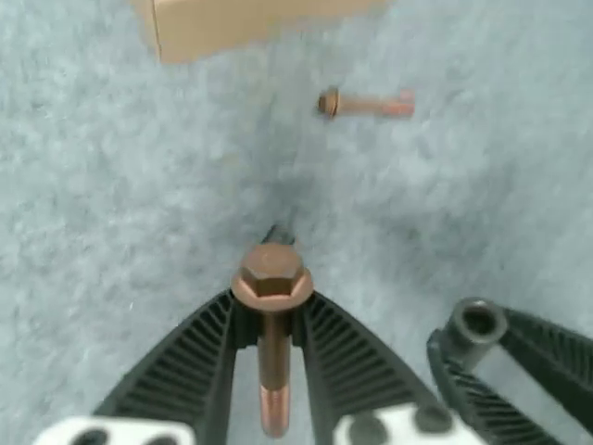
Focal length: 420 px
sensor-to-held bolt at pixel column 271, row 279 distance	11.2 cm.
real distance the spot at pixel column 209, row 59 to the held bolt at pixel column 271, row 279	22.8 cm.
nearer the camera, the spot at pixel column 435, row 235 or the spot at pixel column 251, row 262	The spot at pixel column 251, row 262.
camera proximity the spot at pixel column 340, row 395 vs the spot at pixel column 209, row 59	The spot at pixel column 340, row 395.
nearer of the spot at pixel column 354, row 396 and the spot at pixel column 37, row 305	The spot at pixel column 354, row 396.
